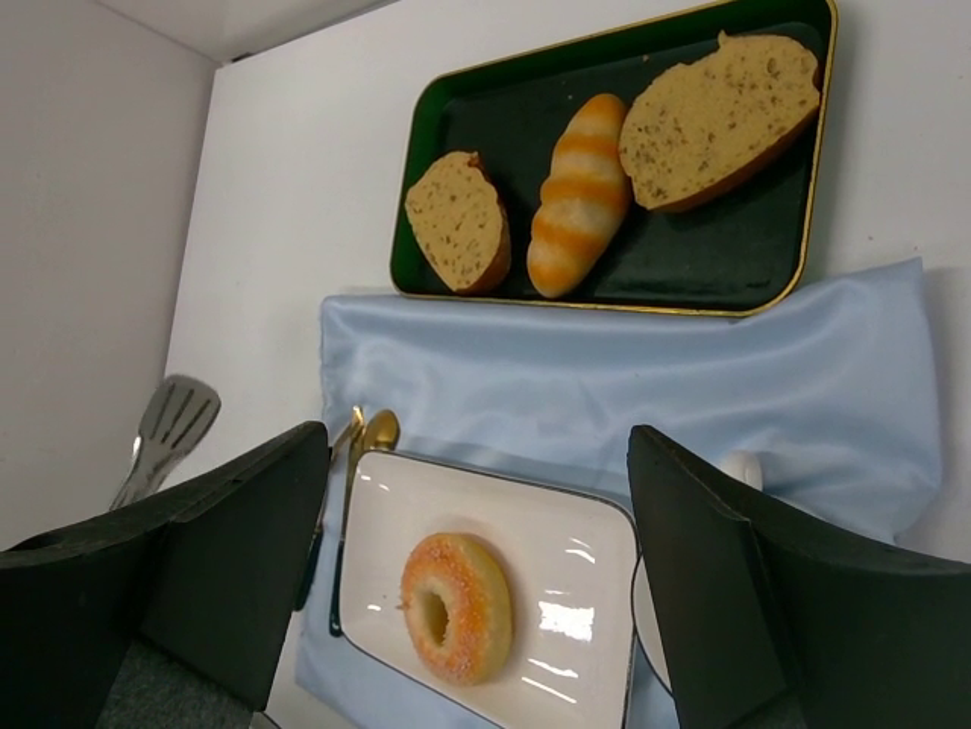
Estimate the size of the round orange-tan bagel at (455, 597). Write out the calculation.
Real span ≈ 9.3 cm
Edge pixels: (448, 533), (465, 684)
Span in the image = √((465 − 448)² + (684 − 533)²) = 152 px
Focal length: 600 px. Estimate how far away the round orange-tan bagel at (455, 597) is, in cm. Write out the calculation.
Depth = focal length × real span / span in the image = 600 × 9.3 / 152 = 36.7 cm
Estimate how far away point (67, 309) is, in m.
0.698
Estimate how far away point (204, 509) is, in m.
0.088
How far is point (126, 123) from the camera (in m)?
0.724
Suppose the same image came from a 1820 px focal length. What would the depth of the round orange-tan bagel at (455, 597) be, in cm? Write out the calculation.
Depth = focal length × real span / span in the image = 1820 × 9.3 / 152 = 111.4 cm
